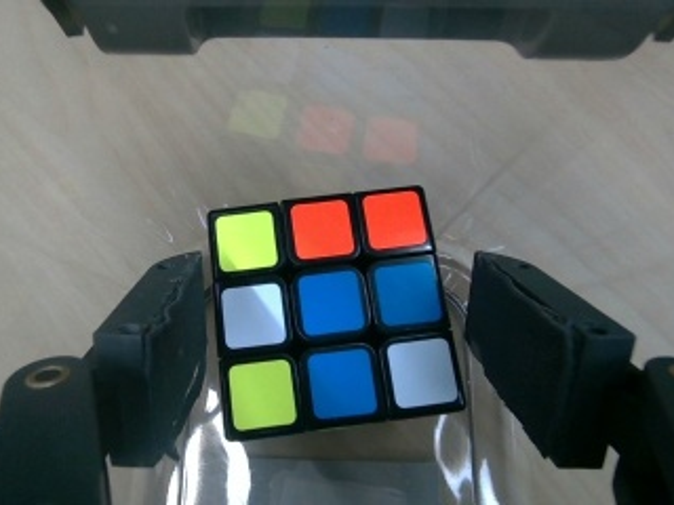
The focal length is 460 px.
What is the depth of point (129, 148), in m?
0.189
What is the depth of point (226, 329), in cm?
9.6
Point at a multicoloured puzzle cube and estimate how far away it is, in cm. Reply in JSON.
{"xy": [331, 310], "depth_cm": 10.8}
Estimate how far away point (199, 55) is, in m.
0.198
